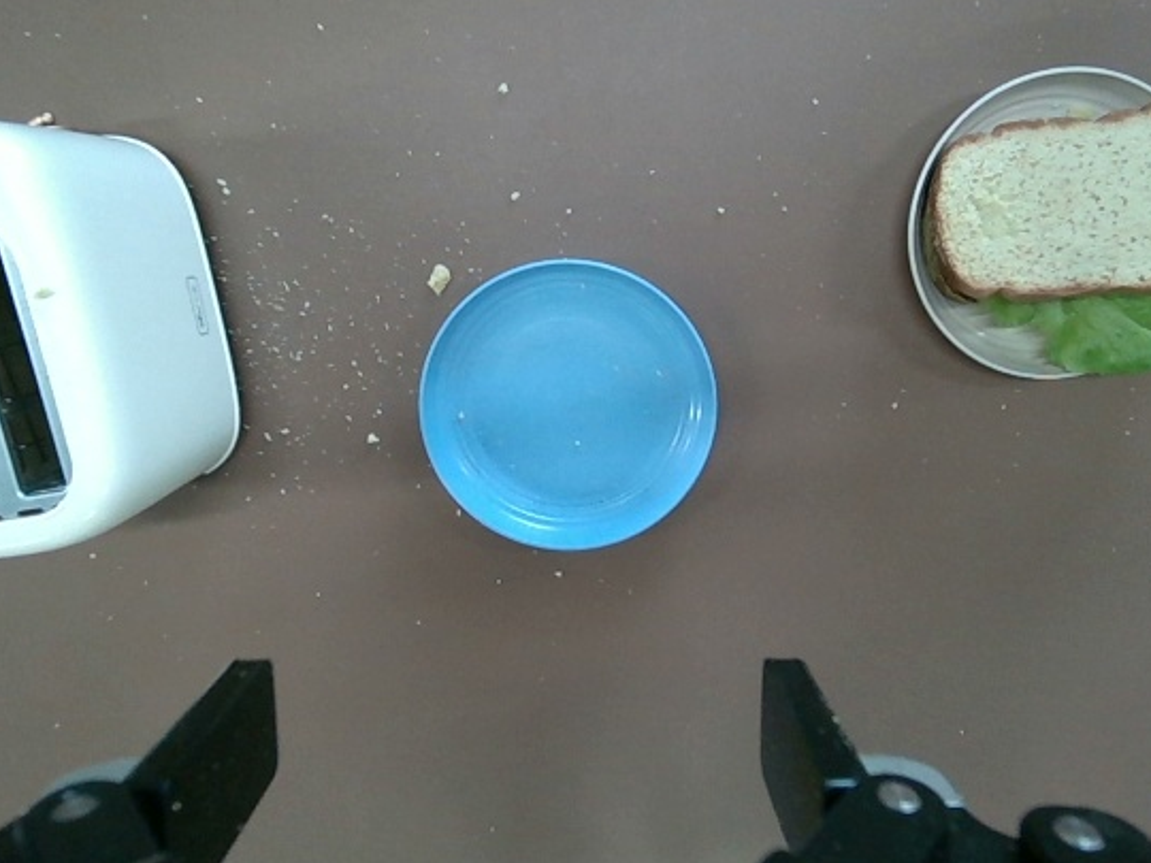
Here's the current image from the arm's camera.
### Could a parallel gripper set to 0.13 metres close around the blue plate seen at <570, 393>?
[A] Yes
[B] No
B

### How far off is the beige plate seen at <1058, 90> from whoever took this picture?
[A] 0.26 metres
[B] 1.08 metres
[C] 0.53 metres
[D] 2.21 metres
C

